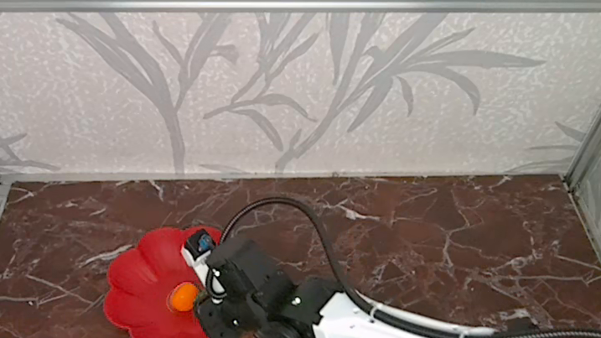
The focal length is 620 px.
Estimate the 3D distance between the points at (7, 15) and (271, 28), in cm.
42.8
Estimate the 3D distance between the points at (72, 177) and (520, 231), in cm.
88.3
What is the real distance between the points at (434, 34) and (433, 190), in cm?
31.5
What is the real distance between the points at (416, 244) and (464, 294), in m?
0.129
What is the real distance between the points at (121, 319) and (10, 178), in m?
0.462
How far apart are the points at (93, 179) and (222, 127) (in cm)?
28.7
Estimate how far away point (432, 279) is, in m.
1.089
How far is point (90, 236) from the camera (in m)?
1.150
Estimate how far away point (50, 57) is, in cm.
106.3
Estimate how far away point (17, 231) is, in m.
1.154
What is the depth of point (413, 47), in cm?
106.5
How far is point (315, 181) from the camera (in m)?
1.232
